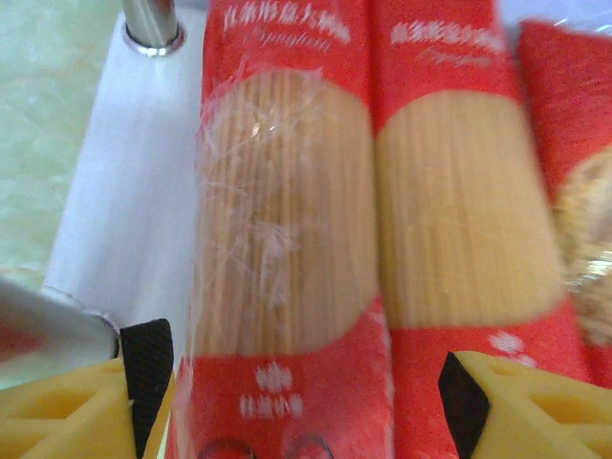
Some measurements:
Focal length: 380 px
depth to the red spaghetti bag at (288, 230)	13.4 centimetres.
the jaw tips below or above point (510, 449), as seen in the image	Above.
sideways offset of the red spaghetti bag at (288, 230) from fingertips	Left: 0.8 centimetres.
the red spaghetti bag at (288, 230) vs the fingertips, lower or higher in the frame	Higher.
